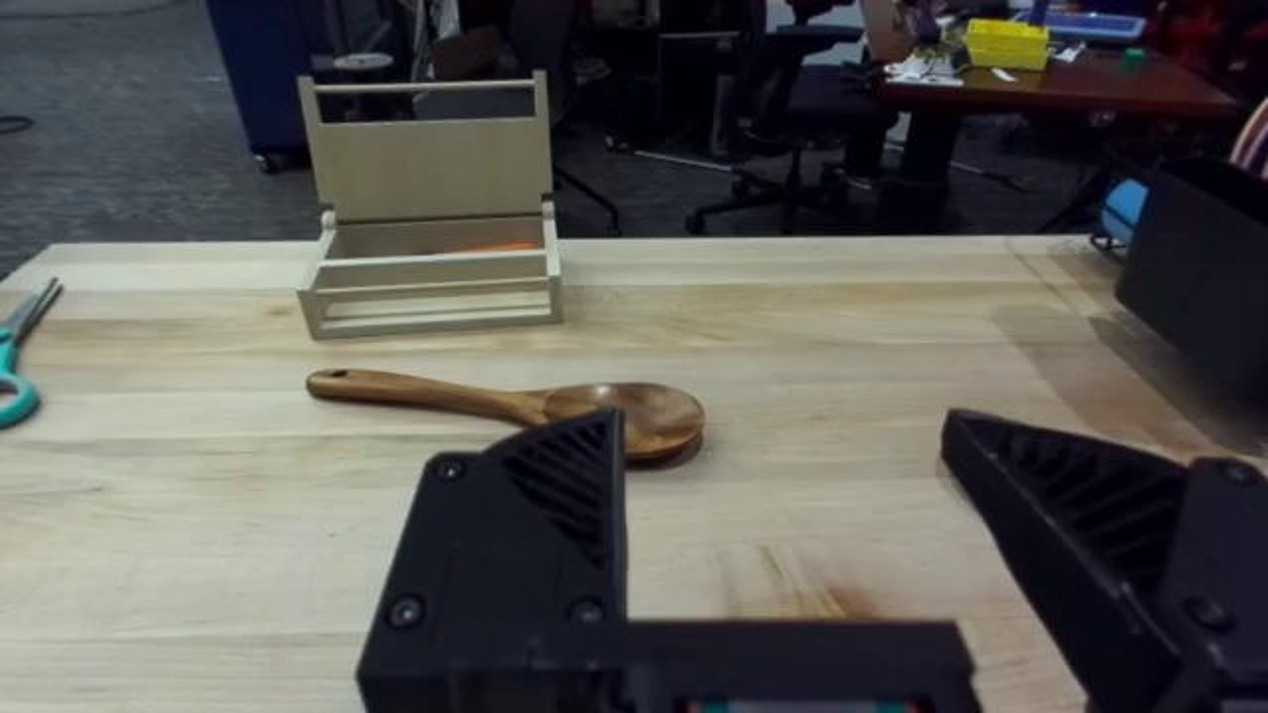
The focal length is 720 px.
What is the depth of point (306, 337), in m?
0.53
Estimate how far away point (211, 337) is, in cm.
52.4
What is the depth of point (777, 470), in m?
0.41
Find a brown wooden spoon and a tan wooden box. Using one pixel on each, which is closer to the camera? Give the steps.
Brown wooden spoon: pixel (662, 408), depth ≈ 42.3 cm
Tan wooden box: pixel (417, 234), depth ≈ 60.9 cm
Depths: 42.3 < 60.9
Answer: brown wooden spoon
